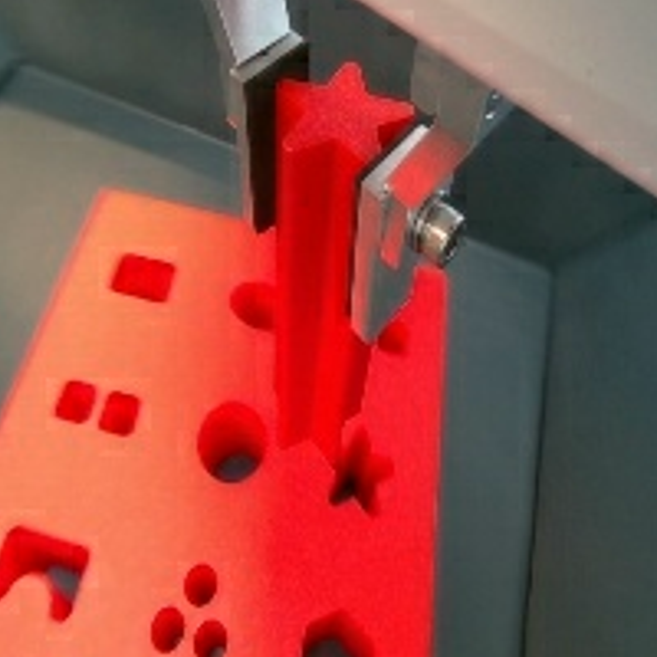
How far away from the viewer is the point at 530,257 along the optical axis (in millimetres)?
412

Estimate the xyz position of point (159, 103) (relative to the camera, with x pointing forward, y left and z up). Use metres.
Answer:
(0.440, 0.147, 0.147)

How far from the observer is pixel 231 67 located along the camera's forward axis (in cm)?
13.0

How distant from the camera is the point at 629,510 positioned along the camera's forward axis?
0.280m

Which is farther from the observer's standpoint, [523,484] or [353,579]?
[523,484]

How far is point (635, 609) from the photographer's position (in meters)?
0.255

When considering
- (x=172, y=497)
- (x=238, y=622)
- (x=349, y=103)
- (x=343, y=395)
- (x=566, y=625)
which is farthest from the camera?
(x=566, y=625)

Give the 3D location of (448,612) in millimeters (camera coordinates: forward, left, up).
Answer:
(290, -68, -121)

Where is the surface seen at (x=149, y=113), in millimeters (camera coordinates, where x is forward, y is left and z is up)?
(447, 158, 143)

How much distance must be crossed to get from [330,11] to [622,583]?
0.325 metres

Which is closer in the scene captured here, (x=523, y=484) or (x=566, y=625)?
(x=566, y=625)

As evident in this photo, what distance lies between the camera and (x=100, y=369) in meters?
0.278

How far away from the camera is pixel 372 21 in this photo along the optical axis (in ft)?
1.208

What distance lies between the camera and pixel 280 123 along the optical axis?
0.136 meters

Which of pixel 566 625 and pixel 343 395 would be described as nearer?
pixel 343 395

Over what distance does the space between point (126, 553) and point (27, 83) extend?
14.60 inches

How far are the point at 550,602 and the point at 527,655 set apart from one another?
25mm

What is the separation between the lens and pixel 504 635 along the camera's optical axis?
287 mm

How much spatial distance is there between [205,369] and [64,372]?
7.8 cm

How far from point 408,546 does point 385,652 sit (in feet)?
0.130

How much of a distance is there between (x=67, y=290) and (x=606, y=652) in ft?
1.069

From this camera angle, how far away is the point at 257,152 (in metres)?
0.140

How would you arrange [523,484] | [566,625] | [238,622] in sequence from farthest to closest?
[523,484], [566,625], [238,622]
